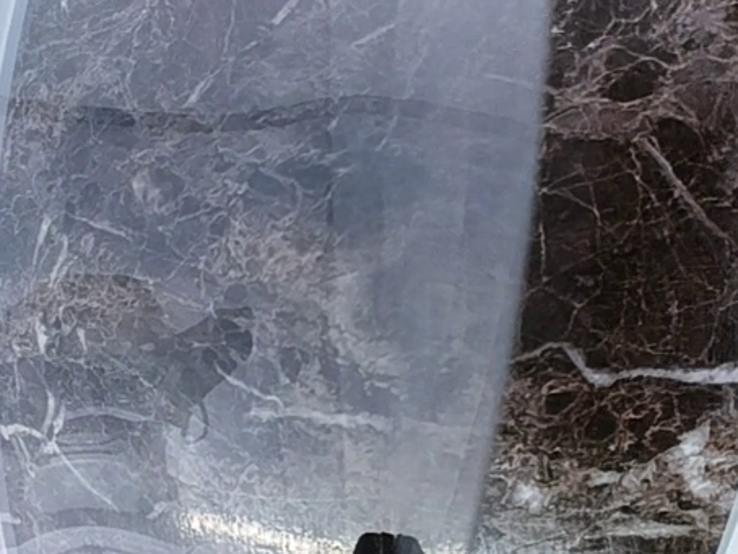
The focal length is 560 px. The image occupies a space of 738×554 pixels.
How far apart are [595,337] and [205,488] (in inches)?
5.22

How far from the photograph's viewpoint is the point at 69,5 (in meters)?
0.194

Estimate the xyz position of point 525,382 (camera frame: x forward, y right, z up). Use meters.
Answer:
(0.130, 0.038, -0.026)

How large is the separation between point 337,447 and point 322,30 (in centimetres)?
11.7

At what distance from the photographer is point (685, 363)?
0.373 ft

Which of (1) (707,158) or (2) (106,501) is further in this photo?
(2) (106,501)

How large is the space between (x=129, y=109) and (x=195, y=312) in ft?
0.252

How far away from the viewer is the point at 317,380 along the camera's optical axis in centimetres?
15.3

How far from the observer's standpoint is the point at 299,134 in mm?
150

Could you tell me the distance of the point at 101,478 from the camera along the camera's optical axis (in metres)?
0.197

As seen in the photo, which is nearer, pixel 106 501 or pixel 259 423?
pixel 259 423

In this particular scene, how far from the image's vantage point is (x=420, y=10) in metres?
0.134

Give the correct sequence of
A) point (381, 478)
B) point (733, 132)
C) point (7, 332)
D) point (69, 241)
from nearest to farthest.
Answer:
1. point (733, 132)
2. point (381, 478)
3. point (69, 241)
4. point (7, 332)

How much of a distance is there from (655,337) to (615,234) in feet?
0.084

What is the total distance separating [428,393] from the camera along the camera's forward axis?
14.0 centimetres

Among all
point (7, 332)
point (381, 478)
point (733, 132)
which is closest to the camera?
point (733, 132)

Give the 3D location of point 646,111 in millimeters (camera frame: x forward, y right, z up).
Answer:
(114, 64, 38)

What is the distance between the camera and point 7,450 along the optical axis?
9.06 inches

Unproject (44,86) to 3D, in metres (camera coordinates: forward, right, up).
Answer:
(0.201, -0.139, 0.080)

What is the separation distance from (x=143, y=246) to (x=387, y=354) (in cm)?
9.2

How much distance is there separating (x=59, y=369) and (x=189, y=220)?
3.81 inches

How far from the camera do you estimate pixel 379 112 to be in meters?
0.141

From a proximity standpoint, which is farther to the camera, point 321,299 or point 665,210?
point 321,299
